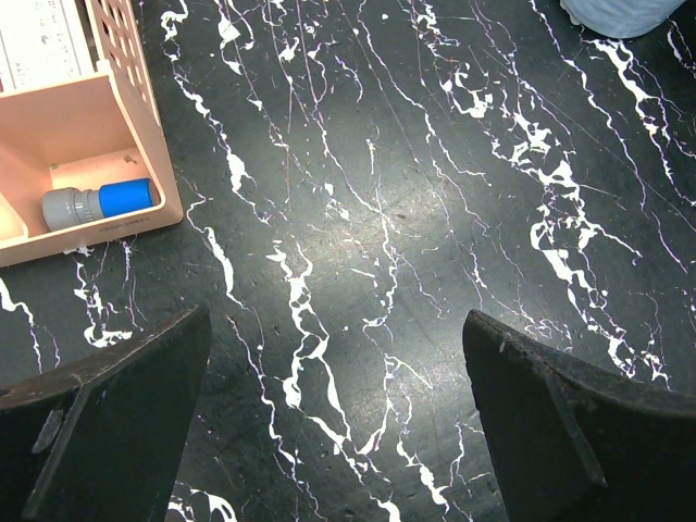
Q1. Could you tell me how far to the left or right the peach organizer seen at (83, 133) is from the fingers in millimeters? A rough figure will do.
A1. Left: 162 mm

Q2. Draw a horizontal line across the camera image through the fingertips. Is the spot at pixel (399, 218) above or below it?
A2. Above

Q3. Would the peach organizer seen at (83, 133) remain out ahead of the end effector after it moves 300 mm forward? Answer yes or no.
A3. No

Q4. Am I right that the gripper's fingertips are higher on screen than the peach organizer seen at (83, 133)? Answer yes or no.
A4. No

